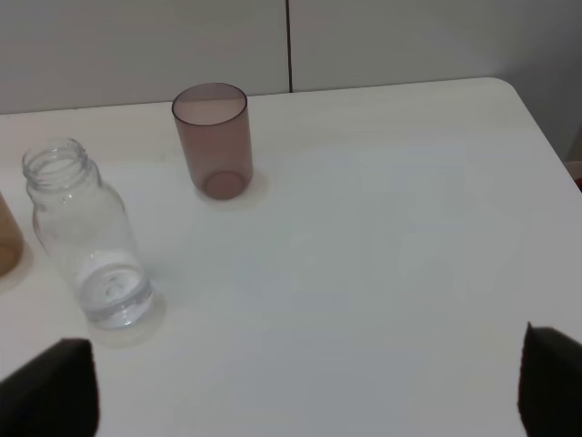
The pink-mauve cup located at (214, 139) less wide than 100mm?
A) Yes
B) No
A
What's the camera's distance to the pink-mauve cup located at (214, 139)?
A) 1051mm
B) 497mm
B
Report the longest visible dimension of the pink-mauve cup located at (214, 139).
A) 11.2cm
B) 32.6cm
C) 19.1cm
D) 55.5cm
A
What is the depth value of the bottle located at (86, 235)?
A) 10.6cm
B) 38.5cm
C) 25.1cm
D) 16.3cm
B
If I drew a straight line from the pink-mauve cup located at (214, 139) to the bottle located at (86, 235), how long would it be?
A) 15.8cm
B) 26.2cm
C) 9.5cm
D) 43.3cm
A
